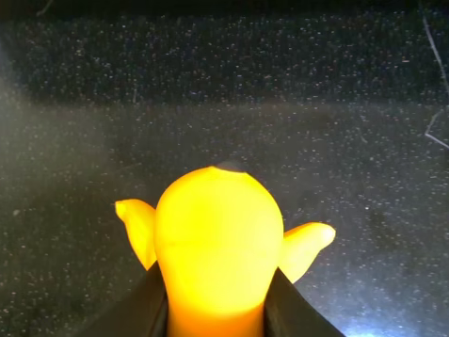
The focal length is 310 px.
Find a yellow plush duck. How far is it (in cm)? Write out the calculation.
Location: (217, 243)
Endpoints: (204, 168), (263, 314)
Apparent size = sqrt((263 - 204)^2 + (314 - 168)^2) = 157 px
Actual size ≈ 4.0 cm
Distance from the camera = focal length * actual size / apparent size = 310 * 4.0 / 157 = 7.9 cm
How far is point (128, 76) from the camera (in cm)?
24.6
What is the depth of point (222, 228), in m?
0.08
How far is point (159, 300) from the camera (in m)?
0.07
